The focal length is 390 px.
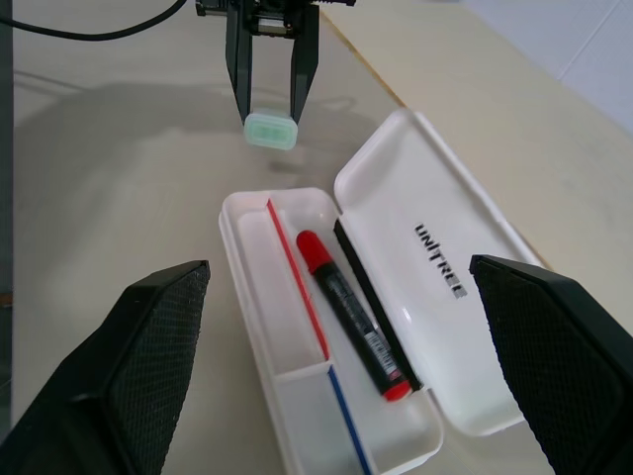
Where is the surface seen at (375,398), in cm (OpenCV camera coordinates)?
(3.8, 9.4, 22.6)

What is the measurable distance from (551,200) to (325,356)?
1.056 ft

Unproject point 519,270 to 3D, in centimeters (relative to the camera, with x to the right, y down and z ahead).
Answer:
(4.5, 0.7, 8.3)

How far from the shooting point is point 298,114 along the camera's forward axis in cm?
26.3

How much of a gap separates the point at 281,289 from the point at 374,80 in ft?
1.095

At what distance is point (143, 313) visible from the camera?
0.226ft

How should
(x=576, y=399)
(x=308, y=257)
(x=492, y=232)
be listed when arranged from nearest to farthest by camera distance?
1. (x=576, y=399)
2. (x=492, y=232)
3. (x=308, y=257)

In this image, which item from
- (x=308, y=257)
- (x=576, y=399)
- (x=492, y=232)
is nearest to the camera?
(x=576, y=399)

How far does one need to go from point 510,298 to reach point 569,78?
706 mm

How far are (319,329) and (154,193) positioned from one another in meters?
0.157

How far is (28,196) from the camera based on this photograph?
0.260 metres

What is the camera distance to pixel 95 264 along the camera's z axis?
24.1cm

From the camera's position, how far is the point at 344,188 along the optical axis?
30.4cm

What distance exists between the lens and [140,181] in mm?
291

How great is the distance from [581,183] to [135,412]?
1.705ft

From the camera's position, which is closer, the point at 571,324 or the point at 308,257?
the point at 571,324

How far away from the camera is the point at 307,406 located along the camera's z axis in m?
0.215

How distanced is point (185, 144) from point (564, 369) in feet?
1.035

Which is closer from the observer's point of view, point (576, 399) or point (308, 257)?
point (576, 399)

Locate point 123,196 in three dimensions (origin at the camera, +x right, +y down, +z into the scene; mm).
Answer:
(-135, -29, 278)

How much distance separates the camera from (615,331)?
63 millimetres

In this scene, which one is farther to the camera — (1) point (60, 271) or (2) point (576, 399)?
(1) point (60, 271)

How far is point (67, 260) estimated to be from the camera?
238 millimetres
